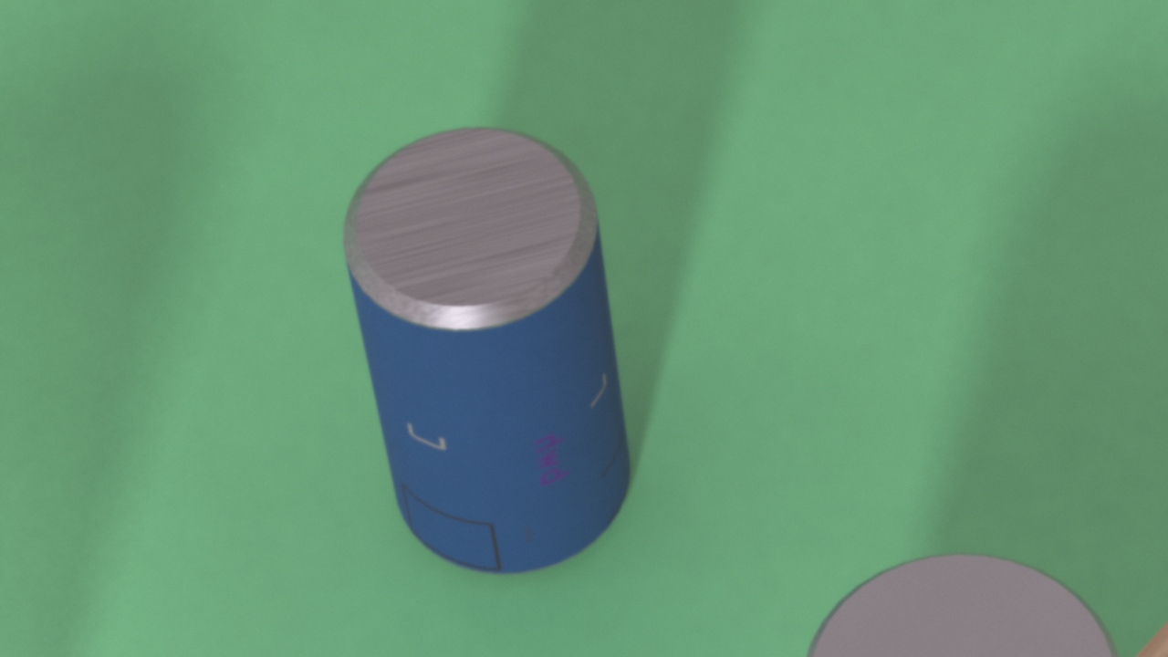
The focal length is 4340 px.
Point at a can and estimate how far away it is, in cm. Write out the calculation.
Pixel: (490, 348)
Edges: (370, 373), (611, 329)
Span in pixels = √((611 − 370)² + (373 − 329)²) = 245 px
True span ≈ 6.5 cm
Depth = focal length × true span / span in pixels = 4340 × 6.5 / 245 = 115.1 cm
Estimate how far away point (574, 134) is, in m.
1.287
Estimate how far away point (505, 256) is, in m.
1.107
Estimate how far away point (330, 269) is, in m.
1.264
